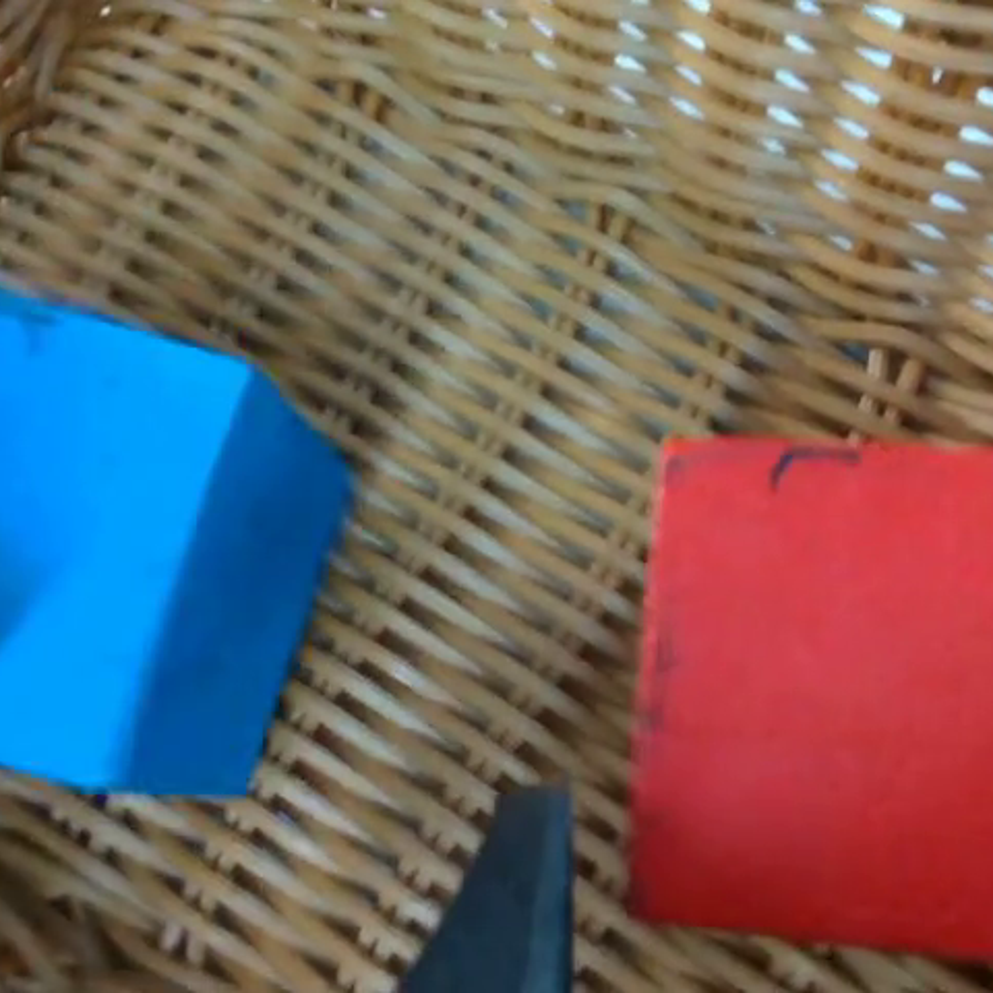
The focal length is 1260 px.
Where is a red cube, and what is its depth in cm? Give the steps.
Pixel: (911, 694)
Edges: (906, 949), (928, 447)
Size in pixels = sqrt((928 - 906)^2 + (949 - 447)^2) = 502 px
Actual size: about 4.7 cm
Depth = focal length * actual size / size in pixels = 1260 * 4.7 / 502 = 11.8 cm
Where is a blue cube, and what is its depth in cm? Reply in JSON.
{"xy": [75, 561], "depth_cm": 13.6}
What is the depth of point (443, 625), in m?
0.18
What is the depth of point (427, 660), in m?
0.18
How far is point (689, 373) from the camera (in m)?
0.19
